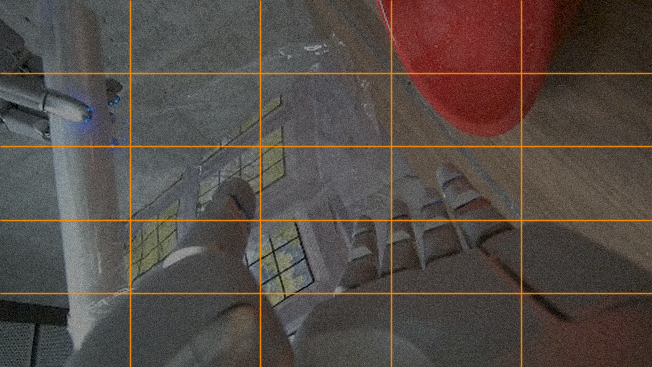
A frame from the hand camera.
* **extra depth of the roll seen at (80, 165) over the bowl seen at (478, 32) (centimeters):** 11.1
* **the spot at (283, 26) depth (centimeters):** 95.0
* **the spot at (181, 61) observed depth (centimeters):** 91.5
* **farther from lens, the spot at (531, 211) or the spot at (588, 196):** spot at (531, 211)
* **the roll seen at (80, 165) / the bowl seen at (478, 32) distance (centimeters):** 35.9
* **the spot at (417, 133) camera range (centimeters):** 48.6
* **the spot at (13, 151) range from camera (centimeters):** 93.1
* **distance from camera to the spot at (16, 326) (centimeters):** 131.5
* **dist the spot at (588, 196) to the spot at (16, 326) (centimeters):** 190.8
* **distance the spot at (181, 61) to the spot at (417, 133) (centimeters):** 75.2
